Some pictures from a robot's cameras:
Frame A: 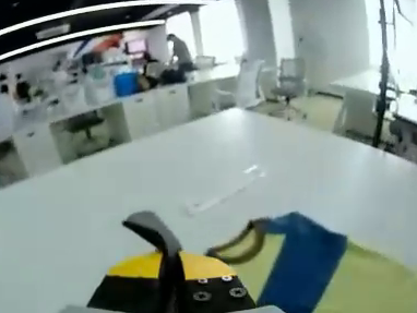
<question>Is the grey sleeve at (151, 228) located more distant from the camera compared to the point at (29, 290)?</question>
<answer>Nope.</answer>
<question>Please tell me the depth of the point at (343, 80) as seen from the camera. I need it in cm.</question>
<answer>225.7 cm.</answer>
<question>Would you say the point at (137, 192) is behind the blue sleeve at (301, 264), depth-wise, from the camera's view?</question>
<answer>Yep.</answer>
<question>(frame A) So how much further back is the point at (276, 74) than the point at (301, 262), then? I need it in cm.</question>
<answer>332.6 cm.</answer>
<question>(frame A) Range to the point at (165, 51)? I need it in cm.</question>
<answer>679.7 cm.</answer>
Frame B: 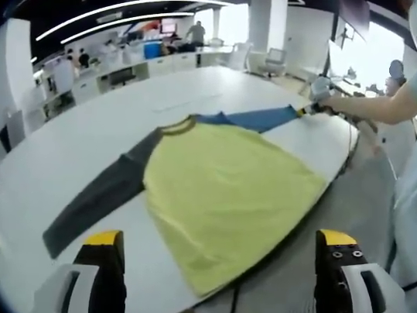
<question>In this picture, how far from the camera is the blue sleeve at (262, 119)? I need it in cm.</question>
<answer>54.7 cm.</answer>
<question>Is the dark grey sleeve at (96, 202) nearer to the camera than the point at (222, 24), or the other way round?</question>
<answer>The dark grey sleeve at (96, 202).</answer>
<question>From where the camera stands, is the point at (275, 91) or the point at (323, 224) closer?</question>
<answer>The point at (323, 224).</answer>
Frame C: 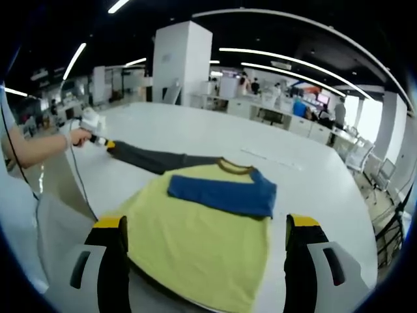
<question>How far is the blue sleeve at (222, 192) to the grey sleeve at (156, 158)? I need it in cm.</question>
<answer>27.6 cm.</answer>
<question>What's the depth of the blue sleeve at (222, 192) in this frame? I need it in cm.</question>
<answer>37.2 cm.</answer>
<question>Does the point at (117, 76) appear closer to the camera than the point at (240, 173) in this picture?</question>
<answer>Nope.</answer>
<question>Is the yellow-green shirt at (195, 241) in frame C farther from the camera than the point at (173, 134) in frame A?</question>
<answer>Nope.</answer>
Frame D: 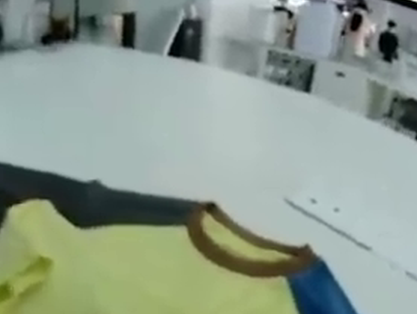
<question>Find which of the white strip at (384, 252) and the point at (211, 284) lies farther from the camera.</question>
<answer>The white strip at (384, 252).</answer>
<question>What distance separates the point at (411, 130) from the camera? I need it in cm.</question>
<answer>265.2 cm.</answer>
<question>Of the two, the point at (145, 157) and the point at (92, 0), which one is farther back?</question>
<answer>The point at (92, 0).</answer>
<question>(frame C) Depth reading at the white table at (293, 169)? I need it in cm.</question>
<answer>50.2 cm.</answer>
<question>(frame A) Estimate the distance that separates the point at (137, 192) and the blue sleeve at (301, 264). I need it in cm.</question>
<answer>49.1 cm.</answer>
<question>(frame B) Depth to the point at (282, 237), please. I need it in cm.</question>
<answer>24.3 cm.</answer>
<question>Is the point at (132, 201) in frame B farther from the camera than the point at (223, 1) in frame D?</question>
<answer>Nope.</answer>
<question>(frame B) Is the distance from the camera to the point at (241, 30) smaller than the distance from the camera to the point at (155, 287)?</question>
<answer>Nope.</answer>
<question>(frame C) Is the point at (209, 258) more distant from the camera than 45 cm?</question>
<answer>Nope.</answer>
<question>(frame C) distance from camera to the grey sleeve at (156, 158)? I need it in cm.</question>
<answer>49.6 cm.</answer>
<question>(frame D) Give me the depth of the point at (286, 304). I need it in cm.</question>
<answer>24.9 cm.</answer>
